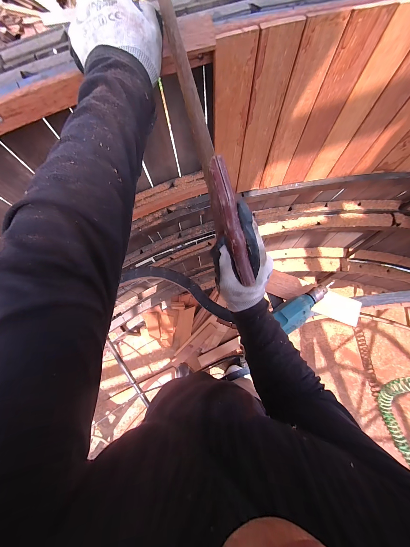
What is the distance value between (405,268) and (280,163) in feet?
3.595

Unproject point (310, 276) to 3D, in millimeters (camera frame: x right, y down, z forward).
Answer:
(687, 23, 1397)

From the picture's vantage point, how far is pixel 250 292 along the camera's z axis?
11.52 inches

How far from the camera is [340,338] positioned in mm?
1336

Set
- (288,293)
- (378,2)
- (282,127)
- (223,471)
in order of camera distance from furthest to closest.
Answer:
(288,293) → (282,127) → (378,2) → (223,471)

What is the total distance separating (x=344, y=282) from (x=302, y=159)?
1.102 metres

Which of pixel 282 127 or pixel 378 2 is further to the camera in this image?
pixel 282 127

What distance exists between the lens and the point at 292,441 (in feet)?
0.722

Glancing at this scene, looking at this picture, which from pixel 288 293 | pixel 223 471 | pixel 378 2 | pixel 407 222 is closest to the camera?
pixel 223 471

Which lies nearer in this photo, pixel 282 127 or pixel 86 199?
pixel 86 199

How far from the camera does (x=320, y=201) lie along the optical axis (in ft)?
2.651

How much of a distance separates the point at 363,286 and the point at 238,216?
152.5 cm

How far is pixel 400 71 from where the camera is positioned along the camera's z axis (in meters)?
0.385

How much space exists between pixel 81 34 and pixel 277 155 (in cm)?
41.0

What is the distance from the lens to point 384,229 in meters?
0.872

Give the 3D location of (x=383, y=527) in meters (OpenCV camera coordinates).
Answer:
(0.132, 0.187, 0.158)

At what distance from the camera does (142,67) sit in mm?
246

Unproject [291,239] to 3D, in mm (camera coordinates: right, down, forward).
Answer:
(413, -161, 1027)

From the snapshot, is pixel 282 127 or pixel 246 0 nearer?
pixel 246 0

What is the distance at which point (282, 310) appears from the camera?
47.0cm

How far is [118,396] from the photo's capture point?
1244 mm

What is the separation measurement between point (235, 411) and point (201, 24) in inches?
19.89

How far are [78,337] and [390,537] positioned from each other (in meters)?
0.272
